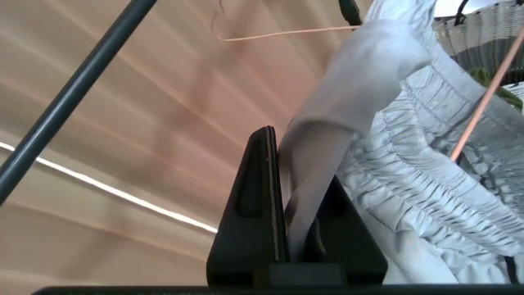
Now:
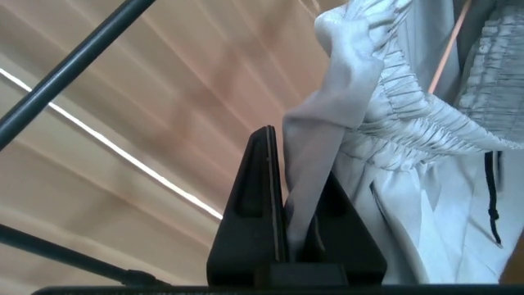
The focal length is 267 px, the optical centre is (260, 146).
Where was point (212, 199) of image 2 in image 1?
[207, 216]
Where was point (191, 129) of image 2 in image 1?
[176, 151]
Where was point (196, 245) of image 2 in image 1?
[198, 263]
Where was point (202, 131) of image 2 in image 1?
[188, 152]
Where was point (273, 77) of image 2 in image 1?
[250, 86]
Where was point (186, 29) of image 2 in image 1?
[155, 54]
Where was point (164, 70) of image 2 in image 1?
[139, 98]
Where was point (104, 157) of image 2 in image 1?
[92, 197]
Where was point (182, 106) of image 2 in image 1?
[163, 131]
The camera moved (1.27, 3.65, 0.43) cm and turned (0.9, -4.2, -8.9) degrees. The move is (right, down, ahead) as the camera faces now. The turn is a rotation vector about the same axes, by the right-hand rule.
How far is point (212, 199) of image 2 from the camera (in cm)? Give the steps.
In image 1: (207, 216)
Lens distortion: small
Without the rotation = (207, 216) rotated by (-0.9, 4.2, 8.9) degrees = (216, 212)
Shift in y = 212 − 199 = 13 px
Pixels from centre = 212 − 146 = 66 px
Depth = (focal length × move down − pixels from centre × move ahead) ÷ shift = (267 × 3.65 − 66 × 0.43) ÷ 13 = (974.55 − 28.38) ÷ 13 = 946.17 ÷ 13 = 72.8 cm
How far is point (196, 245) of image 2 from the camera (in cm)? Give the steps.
In image 1: (198, 263)
Lens distortion: small
Without the rotation = (198, 263) rotated by (-0.9, 4.2, 8.9) degrees = (201, 257)
Shift in y = 257 − 245 = 12 px
Pixels from centre = 257 − 146 = 111 px
Depth = (focal length × move down − pixels from centre × move ahead) ÷ shift = (267 × 3.65 − 111 × 0.43) ÷ 12 = (974.55 − 47.73) ÷ 12 = 926.82 ÷ 12 = 77.2 cm
